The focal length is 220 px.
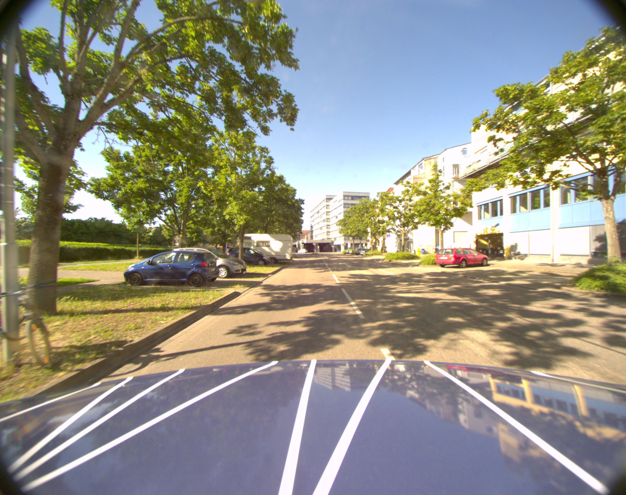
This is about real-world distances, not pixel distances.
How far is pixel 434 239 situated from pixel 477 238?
1549 centimetres

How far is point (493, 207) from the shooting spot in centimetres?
2412

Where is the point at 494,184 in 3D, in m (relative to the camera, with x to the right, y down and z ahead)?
(8.59, -3.11, 10.49)

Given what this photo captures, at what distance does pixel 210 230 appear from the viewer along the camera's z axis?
109 ft

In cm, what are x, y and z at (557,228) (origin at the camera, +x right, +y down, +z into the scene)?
(1782, -158, 1610)

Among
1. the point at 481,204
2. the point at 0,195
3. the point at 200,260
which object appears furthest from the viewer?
the point at 481,204

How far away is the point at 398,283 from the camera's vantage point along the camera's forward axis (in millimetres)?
10355

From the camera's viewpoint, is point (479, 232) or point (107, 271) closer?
point (107, 271)

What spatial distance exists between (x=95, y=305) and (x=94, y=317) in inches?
48.9

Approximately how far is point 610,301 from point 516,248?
16.1 metres

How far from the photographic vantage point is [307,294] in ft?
26.2

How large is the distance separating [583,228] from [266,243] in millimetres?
23694

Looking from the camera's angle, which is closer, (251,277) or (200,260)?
(200,260)

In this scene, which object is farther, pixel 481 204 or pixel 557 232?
pixel 481 204

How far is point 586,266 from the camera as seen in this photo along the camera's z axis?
46.7 ft

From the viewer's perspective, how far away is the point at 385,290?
8617mm

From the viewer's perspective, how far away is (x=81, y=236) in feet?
139

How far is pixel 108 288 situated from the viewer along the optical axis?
323 inches

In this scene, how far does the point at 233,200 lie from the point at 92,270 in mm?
8717

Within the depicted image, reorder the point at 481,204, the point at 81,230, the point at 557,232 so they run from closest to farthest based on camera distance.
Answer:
the point at 557,232, the point at 481,204, the point at 81,230

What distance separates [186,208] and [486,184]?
21090 millimetres

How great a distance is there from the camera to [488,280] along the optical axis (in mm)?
10690

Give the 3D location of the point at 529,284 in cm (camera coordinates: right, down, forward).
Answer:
(926, 147, 944)
